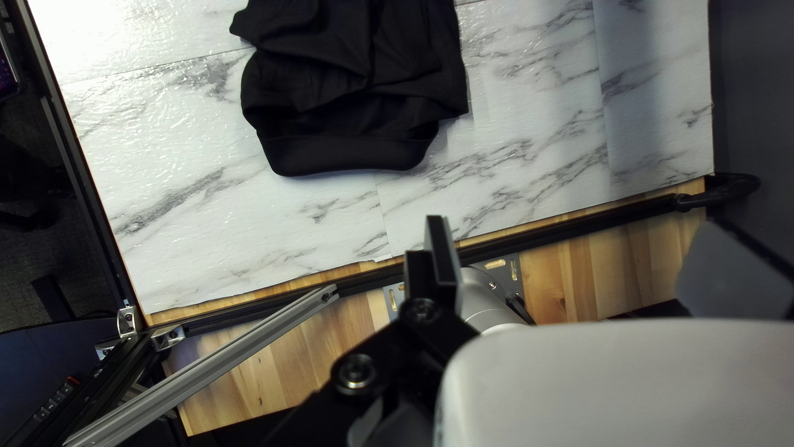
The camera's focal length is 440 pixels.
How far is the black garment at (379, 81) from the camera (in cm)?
49.3
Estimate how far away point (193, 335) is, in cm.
52.0
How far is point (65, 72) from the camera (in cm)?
45.8
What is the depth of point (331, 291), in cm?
53.1
